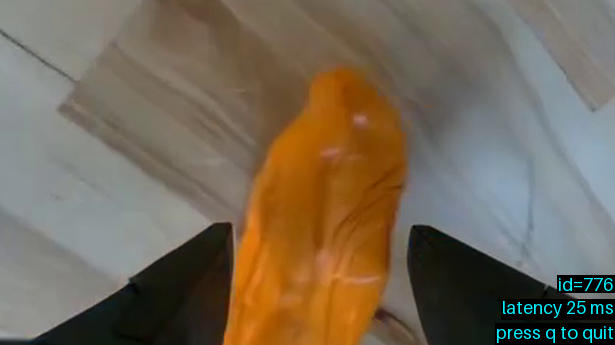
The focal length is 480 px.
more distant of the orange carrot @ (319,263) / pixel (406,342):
pixel (406,342)
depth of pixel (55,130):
107 mm
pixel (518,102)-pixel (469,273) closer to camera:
pixel (469,273)
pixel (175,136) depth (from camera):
112 mm
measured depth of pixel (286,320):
112 mm
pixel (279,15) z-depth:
102 mm
